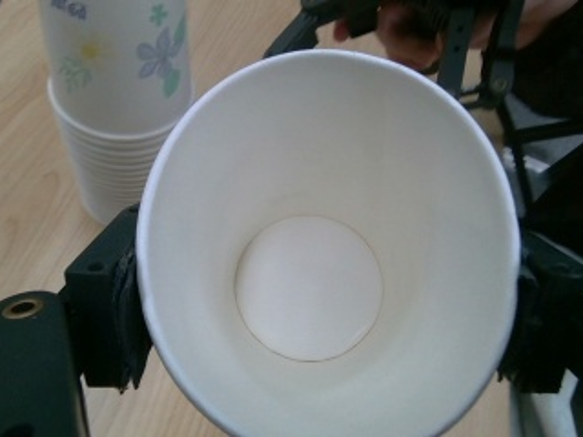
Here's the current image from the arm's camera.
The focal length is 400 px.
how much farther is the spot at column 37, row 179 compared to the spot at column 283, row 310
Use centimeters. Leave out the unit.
14.1

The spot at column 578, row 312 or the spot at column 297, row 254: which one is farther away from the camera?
spot at column 297, row 254

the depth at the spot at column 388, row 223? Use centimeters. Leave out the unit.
10.4

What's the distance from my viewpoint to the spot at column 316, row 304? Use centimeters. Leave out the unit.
11.9

